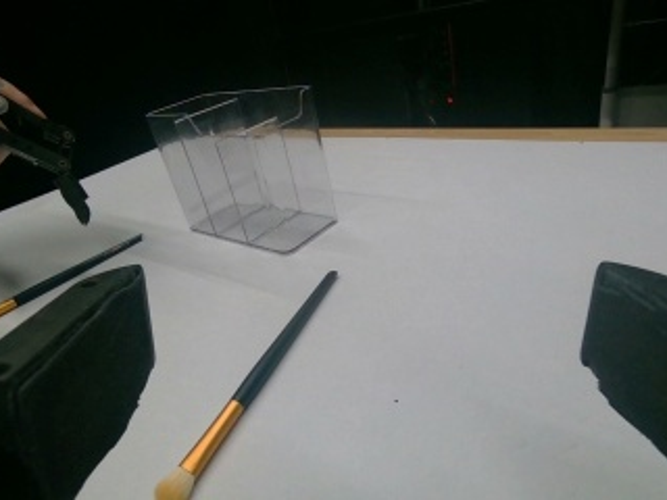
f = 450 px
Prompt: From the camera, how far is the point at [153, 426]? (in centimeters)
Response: That's 19.9 centimeters.

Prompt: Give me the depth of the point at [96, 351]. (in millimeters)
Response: Looks like 69 millimeters.

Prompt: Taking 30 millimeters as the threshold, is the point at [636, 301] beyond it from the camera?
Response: Yes.

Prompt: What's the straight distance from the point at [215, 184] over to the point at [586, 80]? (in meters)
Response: My estimate is 1.570 meters.

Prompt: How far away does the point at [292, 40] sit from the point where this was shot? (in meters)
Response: Depth: 1.474 meters.

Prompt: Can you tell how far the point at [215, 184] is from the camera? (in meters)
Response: I'd estimate 0.327 meters.

